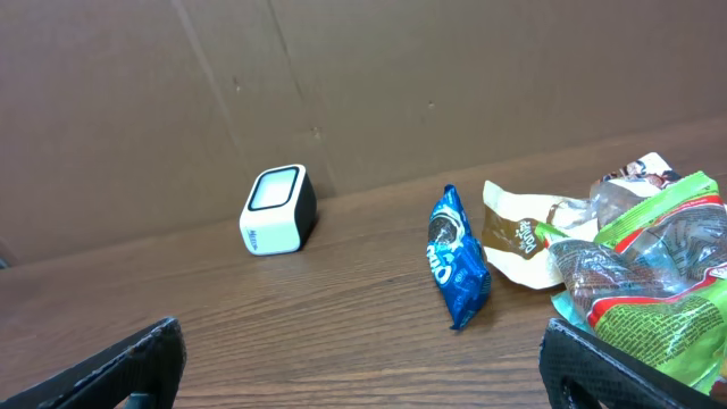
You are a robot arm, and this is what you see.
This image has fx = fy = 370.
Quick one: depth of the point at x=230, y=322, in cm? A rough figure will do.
Around 43 centimeters.
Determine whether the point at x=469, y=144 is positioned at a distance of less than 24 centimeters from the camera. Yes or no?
No
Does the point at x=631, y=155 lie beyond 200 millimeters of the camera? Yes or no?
Yes
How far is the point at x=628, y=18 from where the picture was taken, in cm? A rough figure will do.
49 centimeters from the camera.
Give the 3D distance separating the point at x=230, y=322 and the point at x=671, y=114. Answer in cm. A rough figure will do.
About 68 centimeters.
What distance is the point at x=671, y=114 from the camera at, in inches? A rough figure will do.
The depth is 21 inches.
